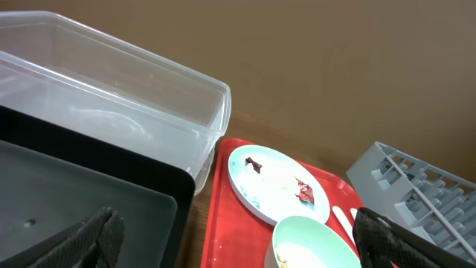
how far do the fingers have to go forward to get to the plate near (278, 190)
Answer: 24.4 centimeters
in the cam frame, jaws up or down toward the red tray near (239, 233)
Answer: down
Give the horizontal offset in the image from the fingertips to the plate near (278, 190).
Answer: right by 6.5 centimeters
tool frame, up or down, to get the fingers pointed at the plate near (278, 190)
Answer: down
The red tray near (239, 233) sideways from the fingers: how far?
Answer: right by 0.1 centimeters
